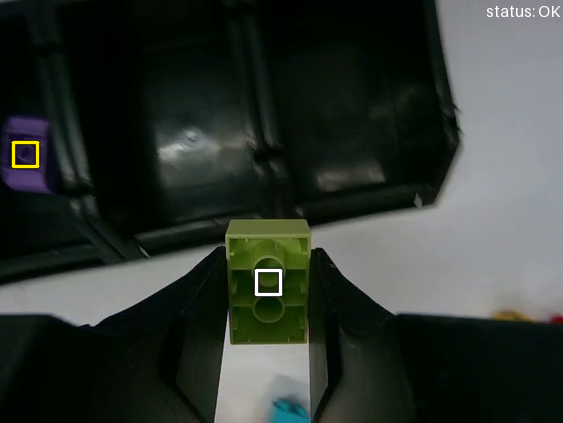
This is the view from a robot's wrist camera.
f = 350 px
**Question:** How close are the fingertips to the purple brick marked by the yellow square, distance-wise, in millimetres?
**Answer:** 232

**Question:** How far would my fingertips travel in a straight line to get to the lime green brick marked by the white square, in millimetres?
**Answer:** 22

